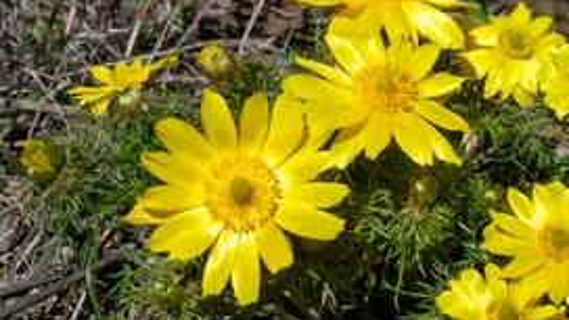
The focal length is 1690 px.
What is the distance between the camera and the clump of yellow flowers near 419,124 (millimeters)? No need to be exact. 486
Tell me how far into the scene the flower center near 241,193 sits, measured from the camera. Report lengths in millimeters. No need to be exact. 476
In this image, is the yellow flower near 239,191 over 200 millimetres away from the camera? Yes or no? Yes
